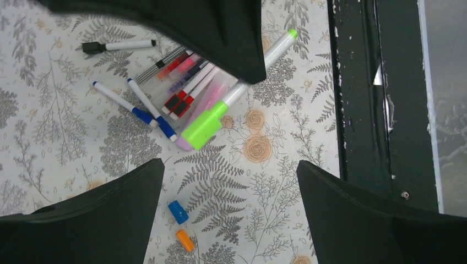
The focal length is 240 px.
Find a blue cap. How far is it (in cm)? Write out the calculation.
Pixel: (175, 208)
Edge pixels: (171, 202), (184, 221)
Size in pixels = sqrt((184 - 171)^2 + (221 - 202)^2) = 23 px
Actual size ≈ 3.1 cm
Distance = focal length * actual size / size in pixels = 240 * 3.1 / 23 = 32.3 cm
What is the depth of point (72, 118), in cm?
34.2
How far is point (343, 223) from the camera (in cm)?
8.9
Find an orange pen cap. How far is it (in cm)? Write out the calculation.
Pixel: (182, 236)
Edge pixels: (178, 231), (192, 250)
Size in pixels = sqrt((192 - 178)^2 + (250 - 231)^2) = 24 px
Actual size ≈ 3.2 cm
Distance = focal length * actual size / size in pixels = 240 * 3.2 / 24 = 32.0 cm
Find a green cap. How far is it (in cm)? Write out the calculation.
Pixel: (200, 131)
Edge pixels: (189, 142), (226, 105)
Size in pixels = sqrt((226 - 189)^2 + (142 - 105)^2) = 52 px
Actual size ≈ 3.4 cm
Distance = focal length * actual size / size in pixels = 240 * 3.4 / 52 = 15.7 cm
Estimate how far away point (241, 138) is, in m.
0.336
